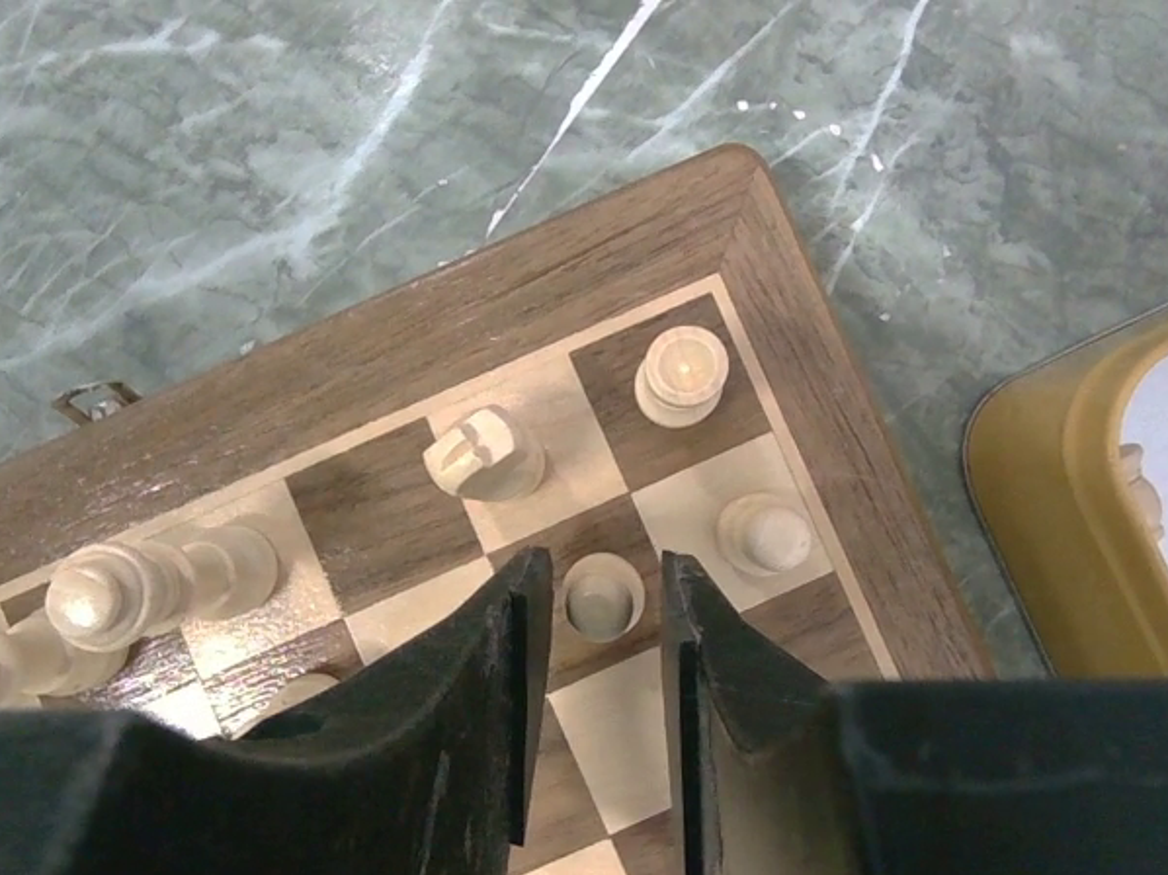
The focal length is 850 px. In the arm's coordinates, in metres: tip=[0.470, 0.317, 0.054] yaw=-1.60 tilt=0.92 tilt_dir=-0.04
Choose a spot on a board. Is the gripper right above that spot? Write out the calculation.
Board: pixel (286, 440)
Going straight down, the gripper lands at: (608, 565)
Offset right in the picture ≈ -0.064 m
Offset up in the picture ≈ 0.024 m
Picture right, in the arm's axes = (cos(yaw), sin(yaw)) = (cos(-1.60), sin(-1.60)) = (-0.029, -1.000)
Picture up, in the arm's axes = (-sin(yaw), cos(yaw)) = (1.000, -0.029)
Move = offset right × picture right + offset up × picture up = -0.064 × (-0.029, -1.000) + 0.024 × (1.000, -0.029) = (0.026, 0.063) m
Target = tip + move = (0.470, 0.317) + (0.026, 0.063) = (0.496, 0.380) m
Distance to move = √(0.026² + 0.063²) = 0.068 m
Lined up (within 0.02 m)? 0.068 ≥ 0.02, so no
